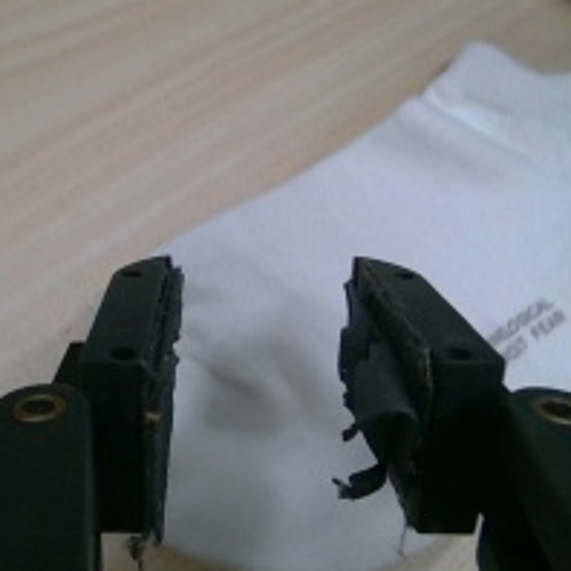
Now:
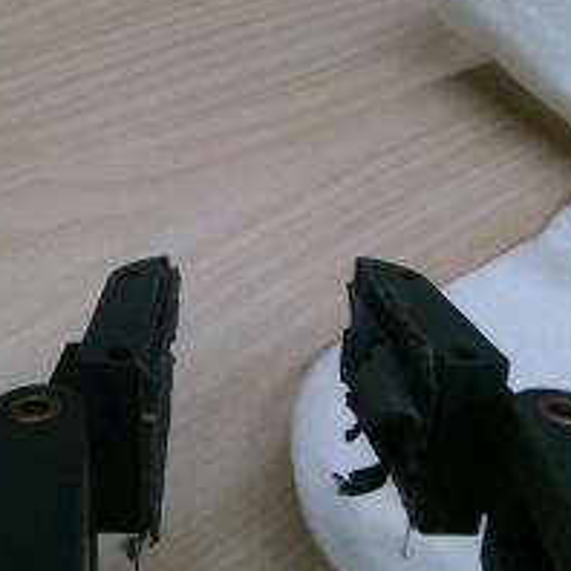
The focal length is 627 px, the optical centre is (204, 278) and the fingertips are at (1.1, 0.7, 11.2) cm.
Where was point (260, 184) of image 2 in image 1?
[85, 85]
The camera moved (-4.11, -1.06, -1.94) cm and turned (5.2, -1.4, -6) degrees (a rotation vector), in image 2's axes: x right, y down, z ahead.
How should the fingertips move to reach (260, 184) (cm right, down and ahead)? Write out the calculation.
Same point in image 1: (85, 85)
Lens distortion: small
Without the rotation = (85, 85) rotated by (-5.2, 1.4, 6) degrees = (121, 136)
Disparity in x = 121 - 260 = -139 px
Pixels from centre = 121 - 204 = -83 px
Depth = (focal length * move right - pixels from centre * move ahead) / disparity = (627 * (-4.11) - (-83) * (-1.94)) / (-139) = (-2576.97 - 161.02) / (-139) = -2737.99 / (-139) = 19.7 cm
Right of the camera = (x - centre x) * depth / focal length = (260 - 204) * 19.7 / 627 = 1.8 cm
Down from the camera = (y - centre y) * depth / focal length = (184 - 278) * 19.7 / 627 = -3.0 cm
Offset = (right, down, depth) - fingertips = (1.8, -3.0, 19.7) - (1.1, 0.7, 11.2) = (0.7, -3.7, 8.5) cm
Would the fingertips close on that exact spot? no
